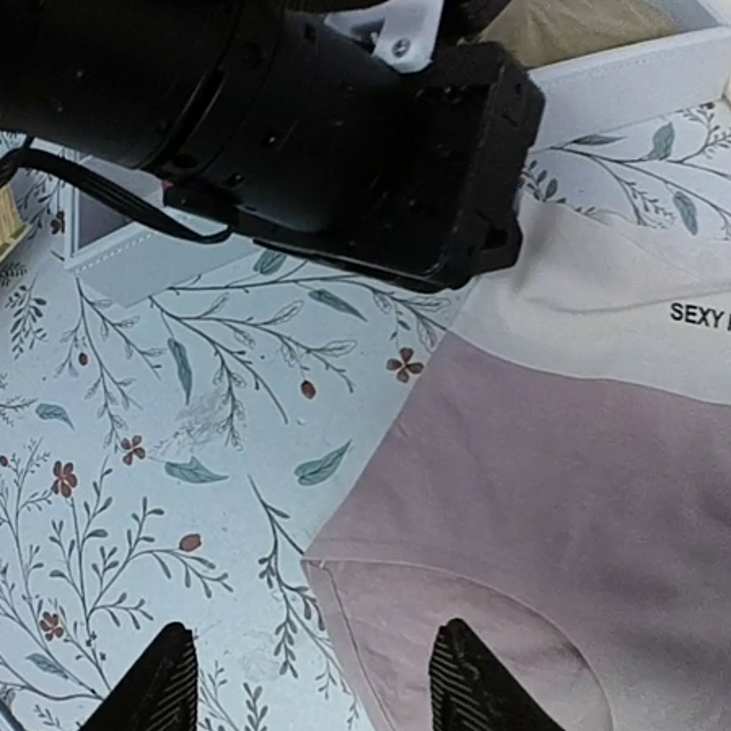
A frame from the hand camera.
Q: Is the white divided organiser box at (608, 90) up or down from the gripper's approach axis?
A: Go up.
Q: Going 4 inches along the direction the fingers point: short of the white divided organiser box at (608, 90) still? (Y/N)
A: Y.
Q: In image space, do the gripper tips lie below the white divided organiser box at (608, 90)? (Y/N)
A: Y.
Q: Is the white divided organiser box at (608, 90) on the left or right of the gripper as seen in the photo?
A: Right, that's it.
